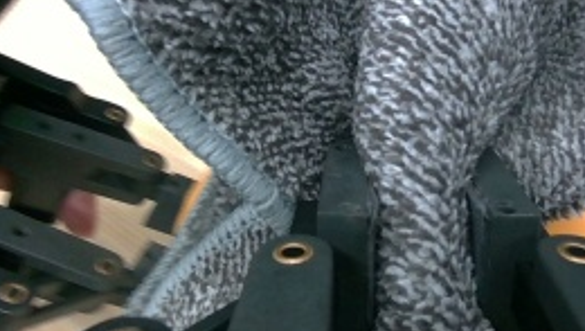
> Determine the distance from pixel [316, 165] to pixel [322, 52]. [inches]
0.9
> What's nearer the camera in this picture, pixel [19, 104] or pixel [415, 203]?
pixel [415, 203]
> Does pixel [424, 289] or pixel [316, 165] sit farther from the camera?
pixel [316, 165]
> How far is pixel [66, 291] from where the picture was taken? [inches]
6.1
> Given 2 inches, is pixel [415, 226] nearer the camera than that? (Y/N)
N
> is pixel [322, 52] closer than 2 inches to the camera
(Y/N)
N
> Measure the straight-line distance from pixel [19, 104] to pixel [424, 289]. [inches]
5.9
